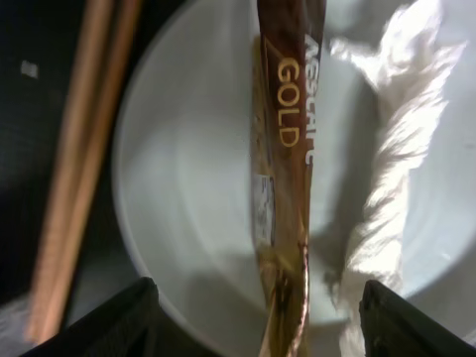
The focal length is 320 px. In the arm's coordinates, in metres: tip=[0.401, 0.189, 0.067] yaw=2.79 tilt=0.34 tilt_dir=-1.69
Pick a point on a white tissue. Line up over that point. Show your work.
White tissue: at (406, 68)
Spot straight below the gripper: (267, 240)
Offset right in the image ≈ 0.062 m
Offset up in the image ≈ 0.079 m
Image right, in the arm's axes = (cos(yaw), sin(yaw)) = (cos(2.79), sin(2.79)) = (-0.939, 0.344)
Image up, in the arm's axes = (-sin(yaw), cos(yaw)) = (-0.344, -0.939)
Move = offset right · image right + offset up · image up = 0.062 · (-0.939, 0.344) + 0.079 · (-0.344, -0.939) = (-0.085, -0.053) m
Target = tip + move = (0.401, 0.189) + (-0.085, -0.053) = (0.316, 0.136) m
Length of the move = √((-0.085)² + (-0.053)²) = 0.100 m
Lined up to begin with (within 0.02 m)? 0.100 ≥ 0.02, so no
